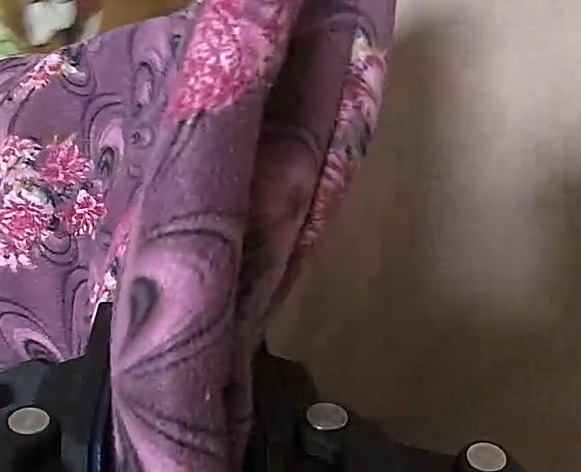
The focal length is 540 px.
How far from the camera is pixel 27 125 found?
179mm

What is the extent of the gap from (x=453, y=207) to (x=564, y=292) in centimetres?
5.8

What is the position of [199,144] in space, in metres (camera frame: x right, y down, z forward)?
(-0.013, -0.013, 0.076)

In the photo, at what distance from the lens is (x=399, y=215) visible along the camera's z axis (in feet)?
0.719

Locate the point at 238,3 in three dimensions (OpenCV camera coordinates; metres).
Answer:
(-0.007, -0.037, 0.080)

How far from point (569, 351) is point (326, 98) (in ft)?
0.383

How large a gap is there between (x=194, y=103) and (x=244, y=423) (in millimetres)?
51

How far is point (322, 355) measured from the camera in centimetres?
22.5

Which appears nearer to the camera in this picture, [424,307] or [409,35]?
[424,307]

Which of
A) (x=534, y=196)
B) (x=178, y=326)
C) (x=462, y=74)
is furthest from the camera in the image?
(x=462, y=74)

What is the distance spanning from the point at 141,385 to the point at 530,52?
187 millimetres

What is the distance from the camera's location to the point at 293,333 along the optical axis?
0.789ft

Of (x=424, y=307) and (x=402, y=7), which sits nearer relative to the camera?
(x=424, y=307)

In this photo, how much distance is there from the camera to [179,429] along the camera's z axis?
0.239 ft

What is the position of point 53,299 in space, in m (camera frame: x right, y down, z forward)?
(-0.081, 0.023, 0.173)

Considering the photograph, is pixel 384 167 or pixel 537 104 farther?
pixel 384 167

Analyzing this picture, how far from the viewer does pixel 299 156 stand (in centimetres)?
9.8

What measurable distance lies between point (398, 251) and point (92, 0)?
0.428m

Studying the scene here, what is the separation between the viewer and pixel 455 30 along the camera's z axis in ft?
0.713

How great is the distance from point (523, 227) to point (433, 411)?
7.0cm

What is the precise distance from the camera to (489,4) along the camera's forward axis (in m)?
0.206

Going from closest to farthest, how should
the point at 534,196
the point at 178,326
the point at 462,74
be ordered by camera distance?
the point at 178,326, the point at 534,196, the point at 462,74

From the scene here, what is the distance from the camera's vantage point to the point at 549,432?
0.488ft
